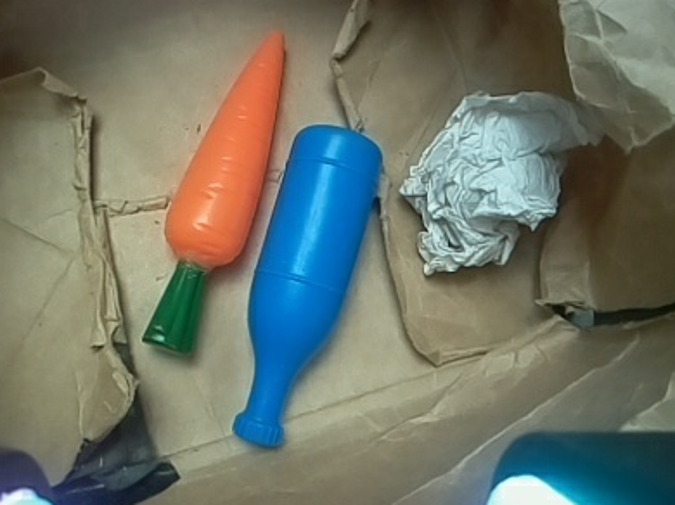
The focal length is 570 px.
Distance of the white paper at (487, 180) from the lens? No need to be exact.
190 mm
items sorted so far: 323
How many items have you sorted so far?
I have sorted 323 items so far.
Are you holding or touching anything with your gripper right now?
No, I don't appear to be holding anything.
Which is the far one, the spot at (462, 180) or the spot at (462, 14)?
The spot at (462, 14)
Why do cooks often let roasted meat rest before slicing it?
Resting helps the meat keep more of its juices when it is cut.
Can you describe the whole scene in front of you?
I see an orange toy carrot with a green top lying next to a blue bottle, with a crumpled piece of white paper to their right. They rest on creased brown paper or cardboard. Two dark gripper parts with bright spots show at the bottom corners.
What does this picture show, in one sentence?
It shows a toy carrot, a blue bottle and a crumpled white paper lying on creased brown paper or cardboard.
